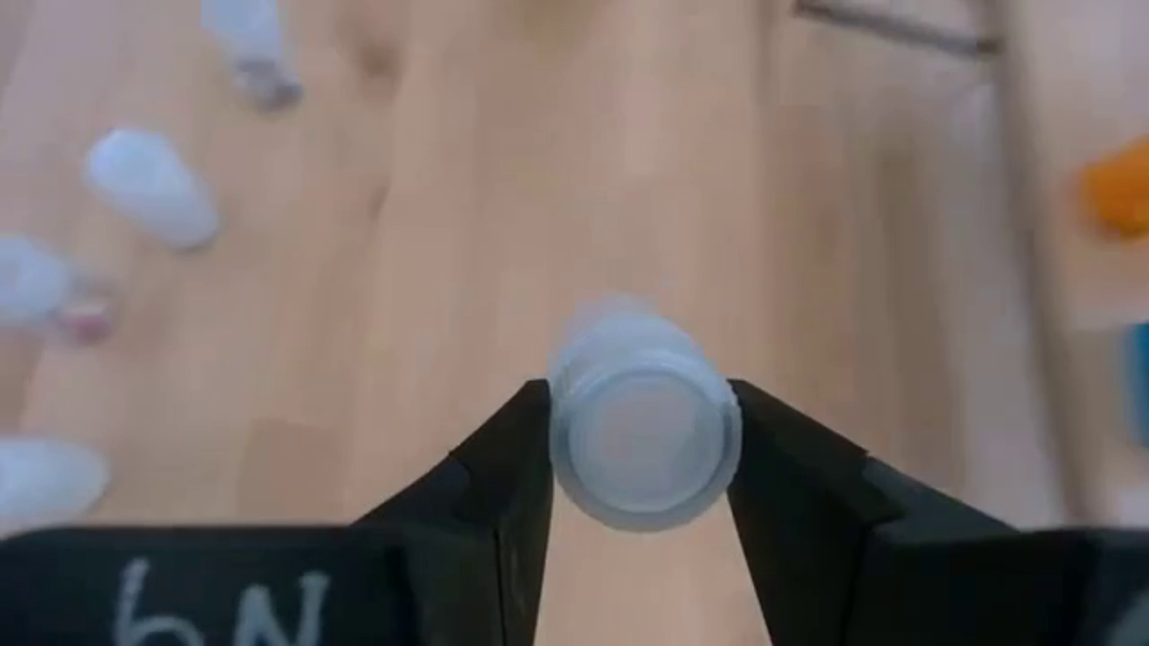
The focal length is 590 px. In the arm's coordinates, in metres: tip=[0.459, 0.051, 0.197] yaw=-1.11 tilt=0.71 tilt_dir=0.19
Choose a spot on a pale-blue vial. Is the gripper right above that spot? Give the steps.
Pale-blue vial: pixel (641, 422)
Going straight down, the gripper lands at: (629, 422)
Gap right in the picture: about -0.003 m
Gap up in the picture: about -0.002 m
Picture right, in the arm's axes = (cos(yaw), sin(yaw)) = (cos(-1.11), sin(-1.11)) = (0.445, -0.896)
Picture up, in the arm's axes = (-sin(yaw), cos(yaw)) = (0.896, 0.445)
Move = gap right * picture right + gap up * picture up = -0.003 * (0.445, -0.896) + (-0.002) * (0.896, 0.445) = (-0.003, 0.002) m
New position = tip + move = (0.459, 0.051) + (-0.003, 0.002) = (0.456, 0.053) m
Distance to move = sqrt((-0.003)^2 + 0.002^2) = 0.004 m
Lined up (within 0.02 m)? 0.004 < 0.02, so yes
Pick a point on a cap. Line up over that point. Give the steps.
Cap: pixel (561, 431)
Going straight down, the gripper lands at: (629, 422)
Gap right in the picture: about -0.015 m
Gap up in the picture: about -0.004 m
Picture right, in the arm's axes = (cos(yaw), sin(yaw)) = (cos(-1.11), sin(-1.11)) = (0.445, -0.896)
Picture up, in the arm's axes = (-sin(yaw), cos(yaw)) = (0.896, 0.445)
Move = gap right * picture right + gap up * picture up = -0.015 * (0.445, -0.896) + (-0.004) * (0.896, 0.445) = (-0.010, 0.012) m
New position = tip + move = (0.459, 0.051) + (-0.010, 0.012) = (0.449, 0.063) m
Distance to move = sqrt((-0.010)^2 + 0.012^2) = 0.016 m
Lined up before the move (within 0.02 m)? 0.016 < 0.02, so yes
